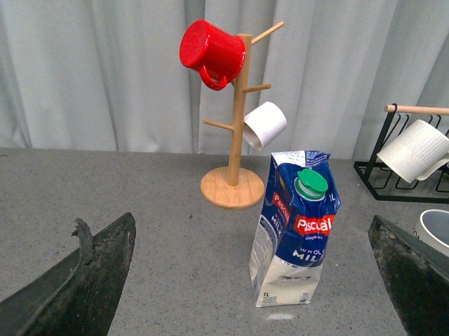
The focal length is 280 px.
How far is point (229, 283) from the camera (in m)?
0.393
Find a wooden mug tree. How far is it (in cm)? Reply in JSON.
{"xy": [231, 187], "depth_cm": 56.2}
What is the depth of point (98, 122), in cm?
63.7
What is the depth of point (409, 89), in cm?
61.7
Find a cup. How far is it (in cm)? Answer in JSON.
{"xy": [417, 153], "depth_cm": 50.2}
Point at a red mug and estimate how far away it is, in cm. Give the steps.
Location: (211, 52)
Edge pixels: (182, 41), (240, 70)
Size in pixels = sqrt((240 - 182)**2 + (70 - 41)**2) = 65 px
Real size ~ 9.1 cm
Distance from the camera = focal length * real size / size in pixels = 280 * 9.1 / 65 = 39.2 cm
